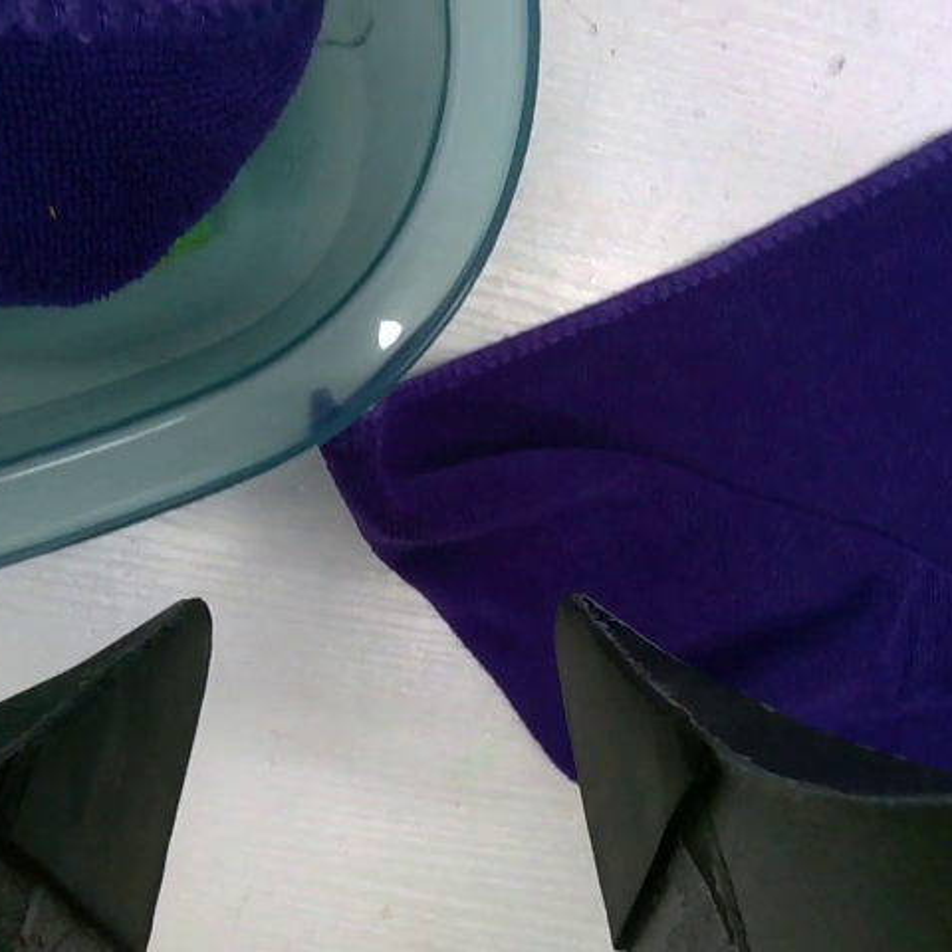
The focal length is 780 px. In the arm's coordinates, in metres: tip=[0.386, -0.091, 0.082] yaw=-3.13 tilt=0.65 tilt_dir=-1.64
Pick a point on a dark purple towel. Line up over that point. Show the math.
Dark purple towel: at (778, 451)
Spot straight below the gripper: (378, 523)
Offset right in the picture: about 0.114 m
Offset up in the picture: about 0.020 m
Picture right, in the arm's axes = (cos(yaw), sin(yaw)) = (cos(-3.13), sin(-3.13)) = (-1.000, -0.012)
Picture up, in the arm's axes = (-sin(yaw), cos(yaw)) = (0.012, -1.000)
Move = offset right * picture right + offset up * picture up = 0.114 * (-1.000, -0.012) + 0.020 * (0.012, -1.000) = (-0.114, -0.021) m
New position = tip + move = (0.386, -0.091) + (-0.114, -0.021) = (0.272, -0.112) m
Distance to move = sqrt((-0.114)^2 + (-0.021)^2) = 0.116 m
Lined up already (within 0.02 m)? 0.116 >= 0.02, so no
